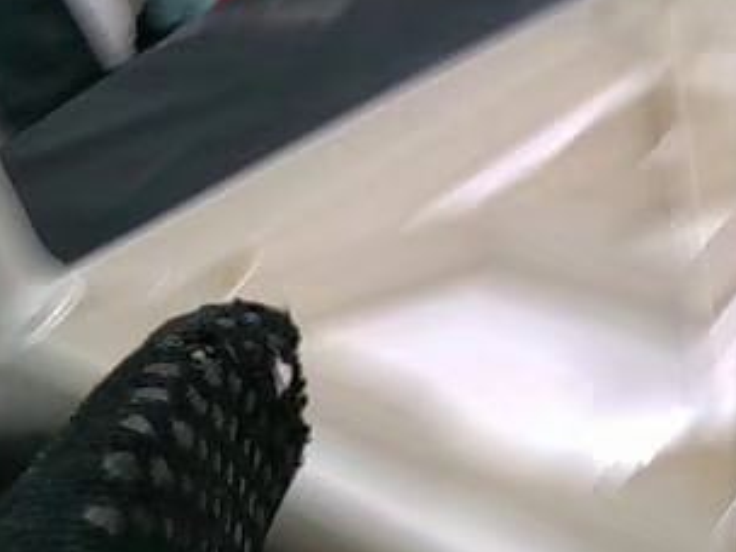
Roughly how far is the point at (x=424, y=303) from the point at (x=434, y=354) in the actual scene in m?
Around 0.04 m.
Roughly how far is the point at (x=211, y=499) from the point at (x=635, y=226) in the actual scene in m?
Around 0.35 m.
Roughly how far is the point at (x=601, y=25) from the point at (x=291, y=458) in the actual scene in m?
Around 0.55 m.
